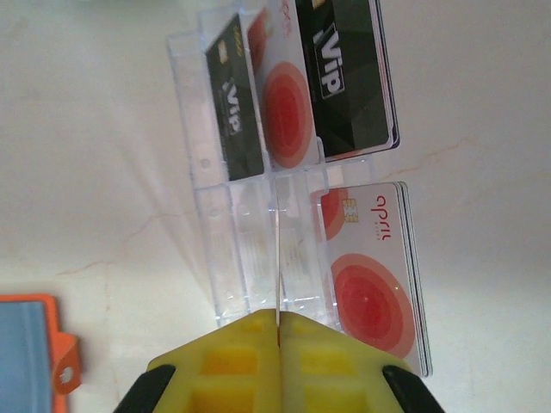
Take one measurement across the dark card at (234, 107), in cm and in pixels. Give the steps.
Physical size ≈ 8.7 cm
Edge pixels: (221, 32), (246, 176)
Size in pixels = sqrt((246 - 221)^2 + (176 - 32)^2) = 146 px
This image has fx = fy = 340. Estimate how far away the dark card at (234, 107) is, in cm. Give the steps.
Distance = focal length * physical size / size in pixels = 340 * 8.7 / 146 = 20.3 cm
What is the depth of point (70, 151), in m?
0.24
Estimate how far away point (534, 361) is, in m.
0.26
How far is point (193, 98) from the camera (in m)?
0.24
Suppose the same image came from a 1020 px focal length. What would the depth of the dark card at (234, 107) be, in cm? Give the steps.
Distance = focal length * physical size / size in pixels = 1020 * 8.7 / 146 = 60.8 cm
